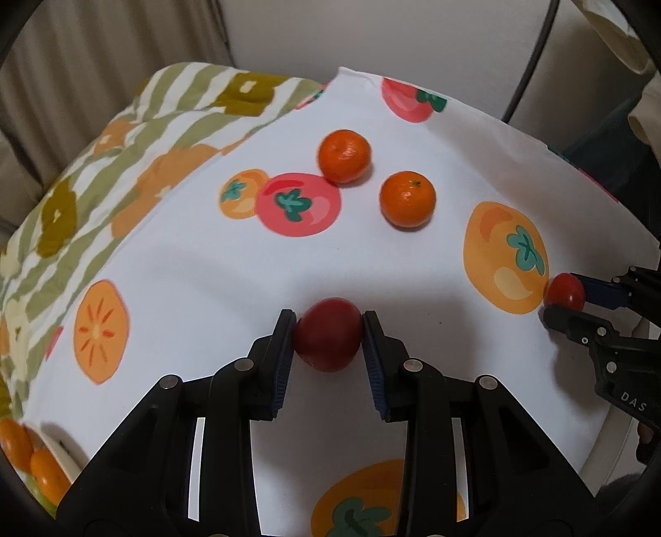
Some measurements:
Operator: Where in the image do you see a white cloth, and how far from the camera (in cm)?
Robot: (198, 256), 15.9 cm
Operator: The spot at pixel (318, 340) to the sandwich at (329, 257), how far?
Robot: I can't tell, because I don't see any sandwich.
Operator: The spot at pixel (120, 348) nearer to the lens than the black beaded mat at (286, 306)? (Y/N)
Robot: This image doesn't seem to have a black beaded mat in it.
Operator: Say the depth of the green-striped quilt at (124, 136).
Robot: 56.6 cm.
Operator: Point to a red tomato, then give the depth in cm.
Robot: (329, 340), 10.1 cm
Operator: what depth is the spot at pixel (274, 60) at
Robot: 79.4 cm.
